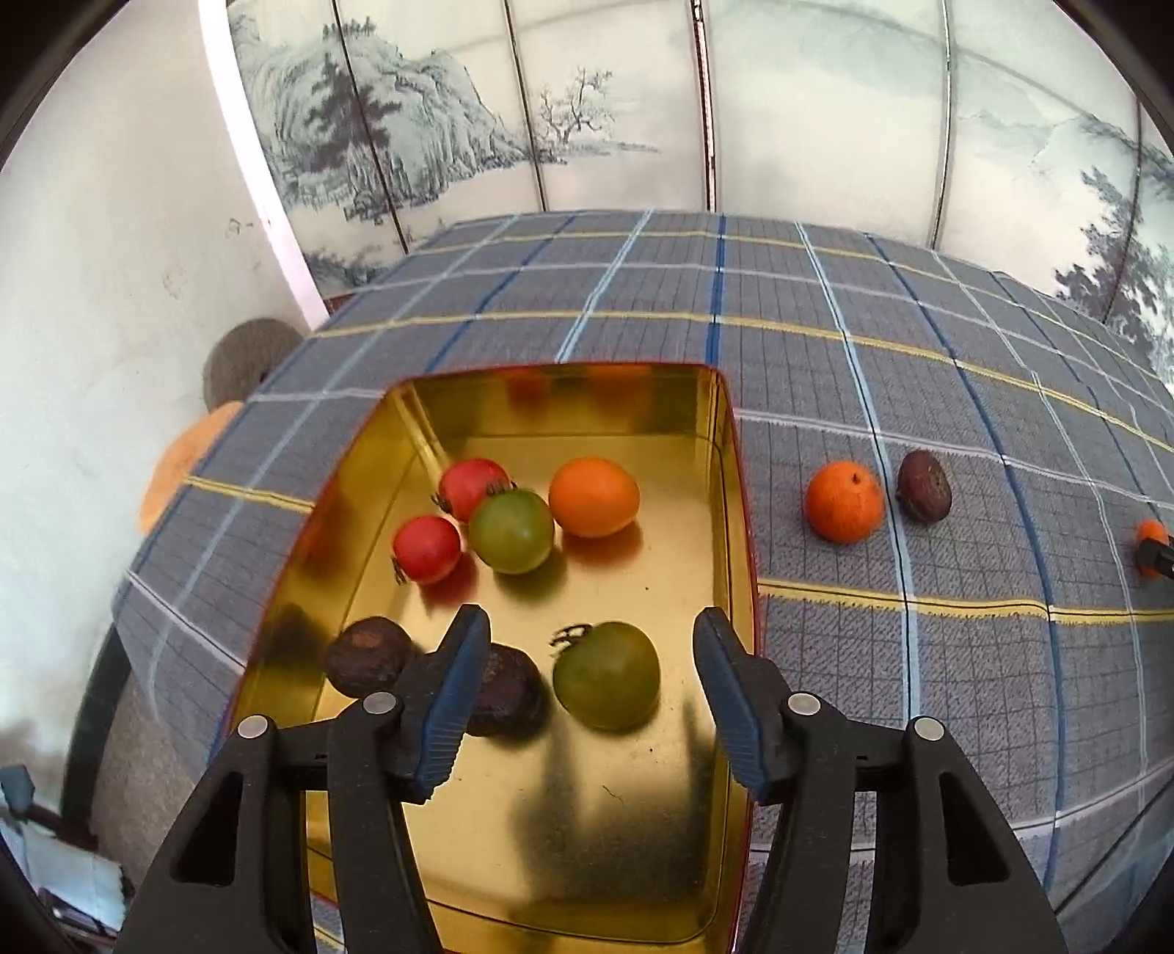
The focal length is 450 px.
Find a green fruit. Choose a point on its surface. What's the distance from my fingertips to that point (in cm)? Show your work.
Where the fingertips would meet: at (588, 613), depth ≈ 13.1 cm
Green fruit: at (609, 667), depth ≈ 13.7 cm
Forward = object depth - fingertip depth = 13.7 - 13.1 = 0.6 cm
Right of the fingertips ≈ 0.7 cm
Down from the fingertips ≈ 2.0 cm
Total distance = √(forward² + right² + down²) = √(0.6² + 0.7² + 2.0²) = 2.2 cm
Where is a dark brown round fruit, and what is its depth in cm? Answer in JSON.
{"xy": [511, 697], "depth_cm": 14.0}
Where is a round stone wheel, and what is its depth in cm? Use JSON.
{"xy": [250, 352], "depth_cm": 116.6}
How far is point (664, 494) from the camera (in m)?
0.22
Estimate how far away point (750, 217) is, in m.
0.50
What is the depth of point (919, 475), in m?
0.17
